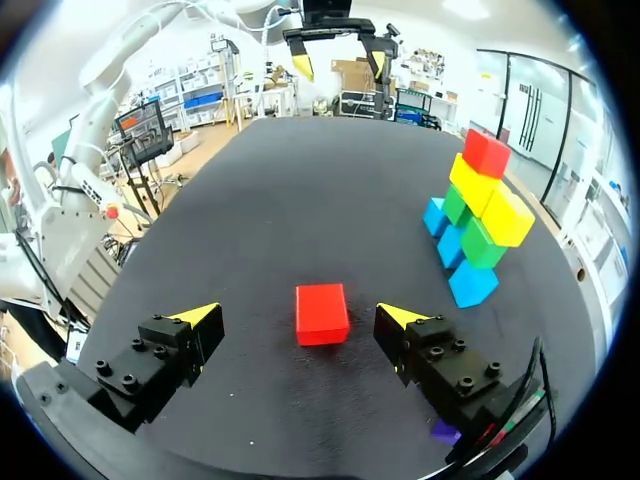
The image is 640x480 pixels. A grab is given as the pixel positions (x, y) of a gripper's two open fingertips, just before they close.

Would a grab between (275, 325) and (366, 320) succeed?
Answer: Yes

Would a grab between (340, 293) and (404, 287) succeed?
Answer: No

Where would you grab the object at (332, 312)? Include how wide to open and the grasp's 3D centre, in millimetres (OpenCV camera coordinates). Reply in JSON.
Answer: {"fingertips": [[282, 324], [358, 320]], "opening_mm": 50, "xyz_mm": [9, 59, 129]}

